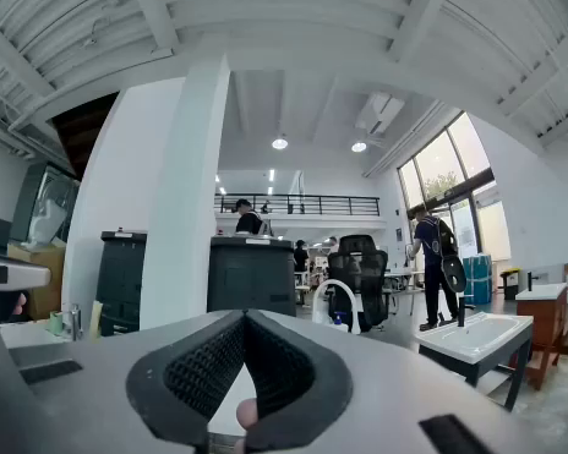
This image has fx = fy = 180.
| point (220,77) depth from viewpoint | 36in |
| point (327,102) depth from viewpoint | 187in |
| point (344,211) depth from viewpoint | 266in |
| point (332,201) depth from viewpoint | 266in |
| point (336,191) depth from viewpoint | 264in |
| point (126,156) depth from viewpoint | 44in |
